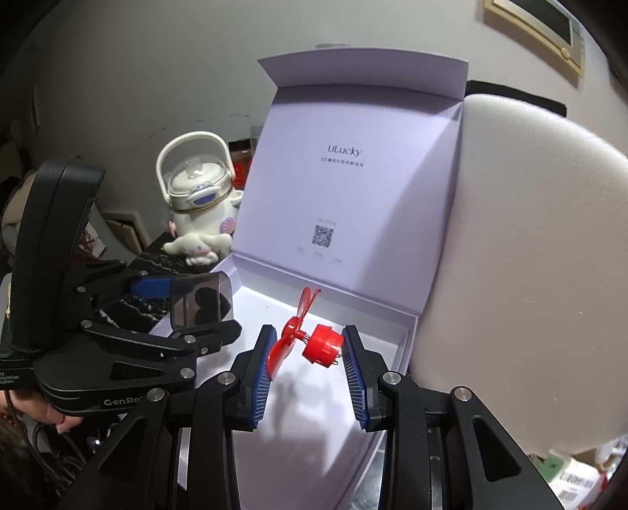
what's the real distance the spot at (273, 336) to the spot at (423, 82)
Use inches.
around 10.1 inches

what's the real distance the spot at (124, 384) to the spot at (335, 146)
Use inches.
around 9.9 inches

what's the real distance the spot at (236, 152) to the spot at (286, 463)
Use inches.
around 19.5 inches

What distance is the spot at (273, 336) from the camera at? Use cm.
around 11.0 centimetres

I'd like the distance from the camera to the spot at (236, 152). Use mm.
around 425 millimetres

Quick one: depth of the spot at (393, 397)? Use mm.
around 68 millimetres

